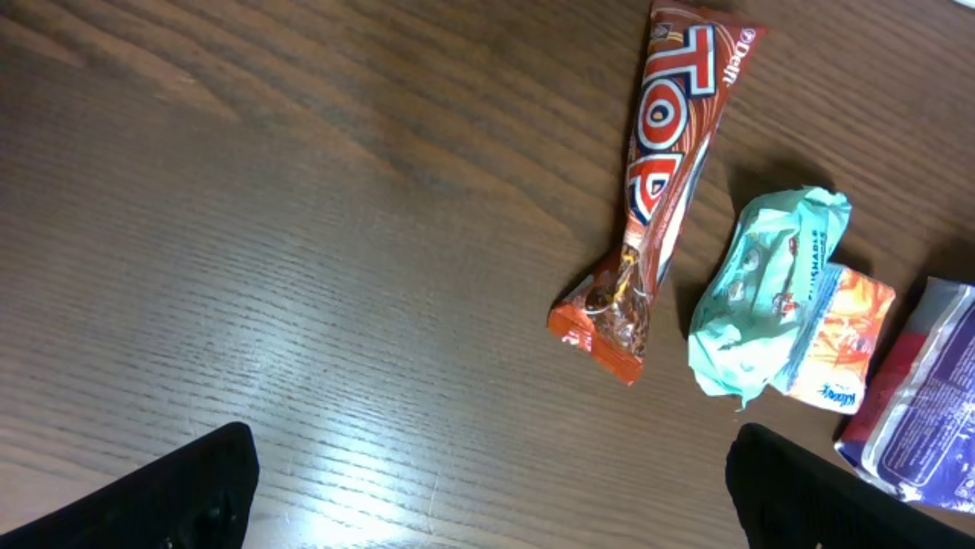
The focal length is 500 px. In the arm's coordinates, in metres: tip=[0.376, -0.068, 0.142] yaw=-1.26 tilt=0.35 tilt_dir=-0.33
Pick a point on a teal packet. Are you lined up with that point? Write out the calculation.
Teal packet: at (759, 296)
Where the gripper would land: (422, 290)
Gap right in the image ≈ 0.165 m
Gap up in the image ≈ -0.003 m
Image right, in the arm's axes = (cos(yaw), sin(yaw)) = (cos(-1.26), sin(-1.26)) = (0.306, -0.952)
Image up, in the arm's axes = (-sin(yaw), cos(yaw)) = (0.952, 0.306)
Move = gap right × image right + gap up × image up = 0.165 × (0.306, -0.952) + (-0.003) × (0.952, 0.306) = (0.048, -0.158) m
Target = tip + move = (0.376, -0.068) + (0.048, -0.158) = (0.424, -0.226) m
Length of the move = √(0.048² + (-0.158)²) = 0.165 m
Lined up (within 0.02 m)? 0.165 ≥ 0.02, so no
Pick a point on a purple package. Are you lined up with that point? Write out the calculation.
Purple package: at (905, 443)
Where the gripper would land: (422, 290)
Gap right in the image ≈ 0.259 m
Gap up in the image ≈ -0.086 m
Image right, in the arm's axes = (cos(yaw), sin(yaw)) = (cos(-1.26), sin(-1.26)) = (0.306, -0.952)
Image up, in the arm's axes = (-sin(yaw), cos(yaw)) = (0.952, 0.306)
Move = gap right × image right + gap up × image up = 0.259 × (0.306, -0.952) + (-0.086) × (0.952, 0.306) = (-0.003, -0.273) m
Target = tip + move = (0.376, -0.068) + (-0.003, -0.273) = (0.373, -0.341) m
Length of the move = √((-0.003)² + (-0.273)²) = 0.273 m
Lined up (within 0.02 m)? 0.273 ≥ 0.02, so no
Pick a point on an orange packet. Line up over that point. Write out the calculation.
Orange packet: at (703, 44)
Where the gripper would land: (422, 290)
Gap right in the image ≈ 0.121 m
Gap up in the image ≈ 0.112 m
Image right, in the arm's axes = (cos(yaw), sin(yaw)) = (cos(-1.26), sin(-1.26)) = (0.306, -0.952)
Image up, in the arm's axes = (-sin(yaw), cos(yaw)) = (0.952, 0.306)
Move = gap right × image right + gap up × image up = 0.121 × (0.306, -0.952) + 0.112 × (0.952, 0.306) = (0.144, -0.081) m
Target = tip + move = (0.376, -0.068) + (0.144, -0.081) = (0.520, -0.149) m
Length of the move = √(0.144² + (-0.081)²) = 0.165 m
Lined up before moving (within 0.02 m)? 0.165 ≥ 0.02, so no
